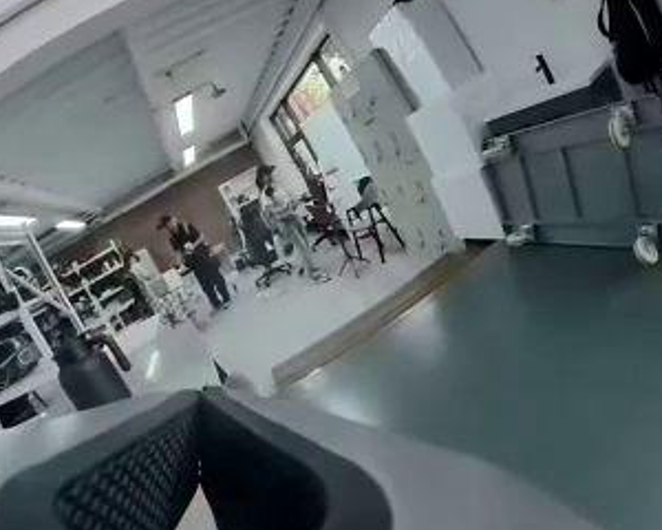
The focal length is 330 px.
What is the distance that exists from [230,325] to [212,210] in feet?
6.22

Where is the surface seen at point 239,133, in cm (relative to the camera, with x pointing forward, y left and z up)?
(490.5, 135.3, 208.2)

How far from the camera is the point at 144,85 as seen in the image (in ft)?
7.48

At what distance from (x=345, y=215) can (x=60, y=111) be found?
11.456 ft

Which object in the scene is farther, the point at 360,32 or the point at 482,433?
the point at 360,32

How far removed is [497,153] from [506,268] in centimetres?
63.6

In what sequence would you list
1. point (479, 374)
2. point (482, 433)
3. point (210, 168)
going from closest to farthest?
point (482, 433) < point (479, 374) < point (210, 168)

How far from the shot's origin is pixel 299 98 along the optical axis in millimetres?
4837

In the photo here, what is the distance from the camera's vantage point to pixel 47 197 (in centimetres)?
313.8

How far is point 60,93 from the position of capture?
1831mm

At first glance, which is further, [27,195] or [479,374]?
[27,195]

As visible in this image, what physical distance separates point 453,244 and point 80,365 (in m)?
2.77

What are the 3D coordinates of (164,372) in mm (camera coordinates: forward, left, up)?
(831, 439, -311)

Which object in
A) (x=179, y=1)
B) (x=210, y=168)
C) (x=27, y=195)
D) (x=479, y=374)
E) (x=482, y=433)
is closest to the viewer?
(x=482, y=433)

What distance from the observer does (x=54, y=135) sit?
7.436ft

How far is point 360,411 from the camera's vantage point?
1.48m

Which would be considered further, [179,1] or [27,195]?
[27,195]

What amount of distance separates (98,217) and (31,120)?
2607mm

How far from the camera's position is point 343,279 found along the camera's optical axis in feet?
12.56

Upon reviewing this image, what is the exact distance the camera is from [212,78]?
11.401ft

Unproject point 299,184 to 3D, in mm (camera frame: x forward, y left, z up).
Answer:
(5204, 462, 1254)

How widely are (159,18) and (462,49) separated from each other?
7.184 ft

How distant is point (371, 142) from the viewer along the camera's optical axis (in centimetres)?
298.6
